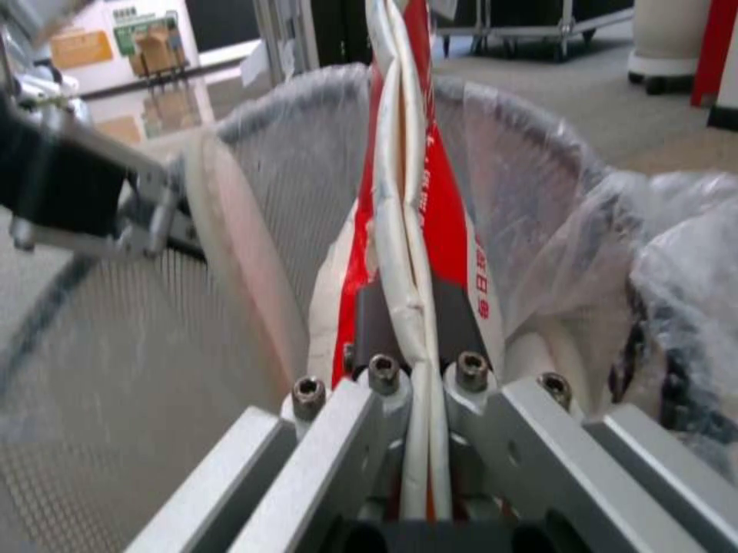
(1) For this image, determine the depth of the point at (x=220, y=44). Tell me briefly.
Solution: Depth: 4.9 m.
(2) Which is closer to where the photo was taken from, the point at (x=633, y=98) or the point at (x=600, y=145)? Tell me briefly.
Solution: The point at (x=600, y=145), I think.
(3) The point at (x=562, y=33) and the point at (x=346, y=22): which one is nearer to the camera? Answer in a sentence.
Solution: The point at (x=346, y=22) is closest.
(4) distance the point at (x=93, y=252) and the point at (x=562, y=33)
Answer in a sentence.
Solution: That's roughly 2.4 m.
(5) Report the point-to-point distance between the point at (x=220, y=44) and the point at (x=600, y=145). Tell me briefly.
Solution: About 4.9 m apart.
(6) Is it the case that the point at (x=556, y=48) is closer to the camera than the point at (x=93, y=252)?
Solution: no
